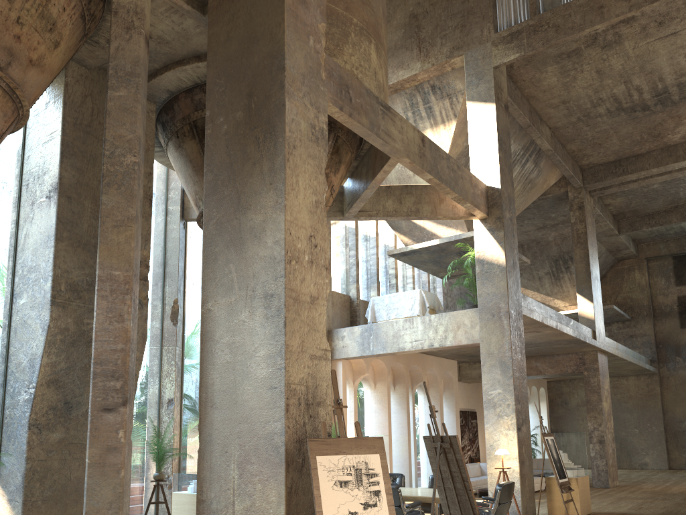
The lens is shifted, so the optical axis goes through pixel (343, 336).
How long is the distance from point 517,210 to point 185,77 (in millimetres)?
11897

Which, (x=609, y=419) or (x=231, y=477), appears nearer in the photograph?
(x=231, y=477)

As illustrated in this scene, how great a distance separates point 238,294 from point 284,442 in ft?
4.71

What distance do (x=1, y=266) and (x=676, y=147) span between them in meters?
38.4

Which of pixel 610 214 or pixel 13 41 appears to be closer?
pixel 13 41

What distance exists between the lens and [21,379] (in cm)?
715

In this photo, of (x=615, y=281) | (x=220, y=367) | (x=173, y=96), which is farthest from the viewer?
(x=615, y=281)

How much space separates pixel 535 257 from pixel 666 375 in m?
7.44

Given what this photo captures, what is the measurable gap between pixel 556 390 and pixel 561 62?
16.8 m

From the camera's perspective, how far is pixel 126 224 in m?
5.52

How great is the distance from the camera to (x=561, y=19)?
11071 millimetres

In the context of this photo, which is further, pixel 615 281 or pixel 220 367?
pixel 615 281

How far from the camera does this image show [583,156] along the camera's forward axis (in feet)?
55.6

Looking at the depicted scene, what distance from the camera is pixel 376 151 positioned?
960 centimetres

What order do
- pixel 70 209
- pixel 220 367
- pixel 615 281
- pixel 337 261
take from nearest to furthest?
pixel 220 367, pixel 70 209, pixel 615 281, pixel 337 261

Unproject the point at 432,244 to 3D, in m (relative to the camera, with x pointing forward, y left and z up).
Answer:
(14.56, -2.21, 2.29)

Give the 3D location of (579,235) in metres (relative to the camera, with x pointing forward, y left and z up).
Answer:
(17.58, -7.07, 3.05)

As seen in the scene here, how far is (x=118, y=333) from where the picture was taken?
5.35 metres

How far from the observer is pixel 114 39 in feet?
19.1

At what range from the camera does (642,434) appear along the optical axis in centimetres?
2413

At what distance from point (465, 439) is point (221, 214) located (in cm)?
1531

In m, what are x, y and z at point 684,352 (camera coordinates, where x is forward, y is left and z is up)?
(23.88, -13.84, -0.62)

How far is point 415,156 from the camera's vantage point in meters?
9.20
